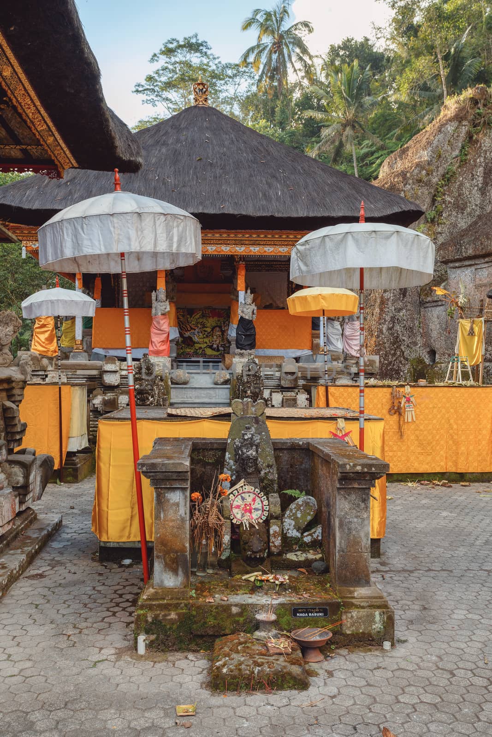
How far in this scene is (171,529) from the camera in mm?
4016

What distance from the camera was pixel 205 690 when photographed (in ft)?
10.8

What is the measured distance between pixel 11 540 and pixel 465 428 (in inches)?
284

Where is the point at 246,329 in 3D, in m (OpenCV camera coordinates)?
(0.00, -0.84, 12.28)

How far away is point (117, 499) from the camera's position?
222 inches

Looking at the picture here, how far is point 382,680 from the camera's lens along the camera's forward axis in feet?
11.2

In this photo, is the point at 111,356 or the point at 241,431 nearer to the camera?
the point at 241,431

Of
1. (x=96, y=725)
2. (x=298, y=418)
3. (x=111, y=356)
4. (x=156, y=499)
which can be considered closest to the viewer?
(x=96, y=725)

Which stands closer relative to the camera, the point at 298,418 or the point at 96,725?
the point at 96,725

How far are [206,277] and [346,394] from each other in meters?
8.49

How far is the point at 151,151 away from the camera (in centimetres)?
1430

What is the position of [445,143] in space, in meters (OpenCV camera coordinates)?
(8.43, -9.53, 24.03)

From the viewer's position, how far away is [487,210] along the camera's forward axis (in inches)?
876

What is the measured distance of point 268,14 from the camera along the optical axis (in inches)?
1428

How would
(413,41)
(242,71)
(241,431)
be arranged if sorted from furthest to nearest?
1. (242,71)
2. (413,41)
3. (241,431)

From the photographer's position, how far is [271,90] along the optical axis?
38.0 m

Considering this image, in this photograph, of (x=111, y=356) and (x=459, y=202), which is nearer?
(x=111, y=356)

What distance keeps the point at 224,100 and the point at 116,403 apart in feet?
103

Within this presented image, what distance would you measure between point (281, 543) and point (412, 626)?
1.14m

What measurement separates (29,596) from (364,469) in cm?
298

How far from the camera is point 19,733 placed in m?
2.87

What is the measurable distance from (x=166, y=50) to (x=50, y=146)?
1272 inches

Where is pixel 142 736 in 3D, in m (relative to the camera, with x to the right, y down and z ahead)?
(-0.52, 1.84, 2.84)
